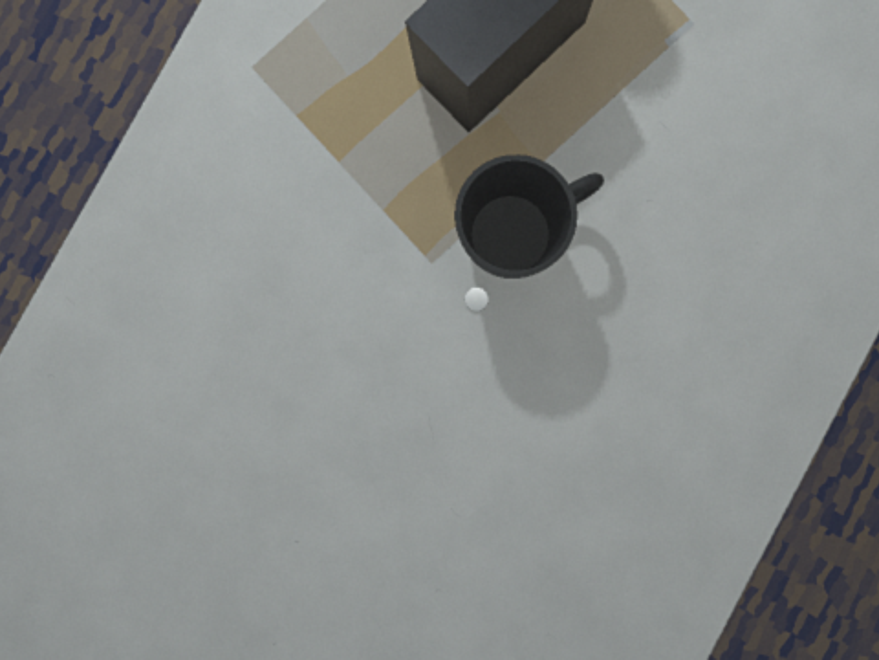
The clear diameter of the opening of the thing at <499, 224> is 74 mm.
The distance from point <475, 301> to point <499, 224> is 62 mm.
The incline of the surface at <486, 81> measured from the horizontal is 89°.
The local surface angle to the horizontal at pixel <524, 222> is 0°.
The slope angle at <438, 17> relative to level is 0°.
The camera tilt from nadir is 4°.
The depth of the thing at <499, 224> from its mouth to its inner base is 70 mm.
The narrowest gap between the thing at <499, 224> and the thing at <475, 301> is 14 mm.
